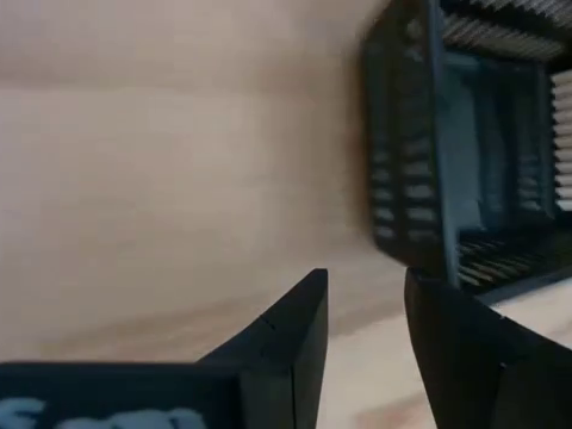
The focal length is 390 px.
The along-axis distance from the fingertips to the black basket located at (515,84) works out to 5 in.
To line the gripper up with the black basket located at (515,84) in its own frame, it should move 4 in to the right and 2 in up.
